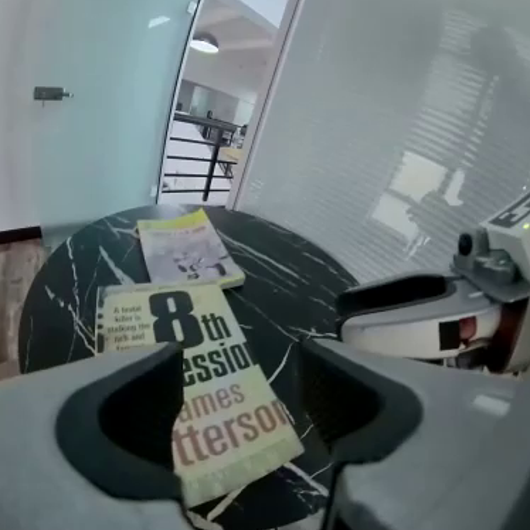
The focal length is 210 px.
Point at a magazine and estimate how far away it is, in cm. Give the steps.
Position in the image: (182, 248)
Edge pixels: (145, 261), (225, 246)
Apparent size = √((225 - 145)² + (261 - 246)²) = 81 px
Real size ≈ 18.2 cm
Depth = focal length × real size / apparent size = 210 × 18.2 / 81 = 47.2 cm
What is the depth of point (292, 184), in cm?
78.0
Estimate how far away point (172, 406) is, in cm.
7.5
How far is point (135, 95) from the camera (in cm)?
126.2
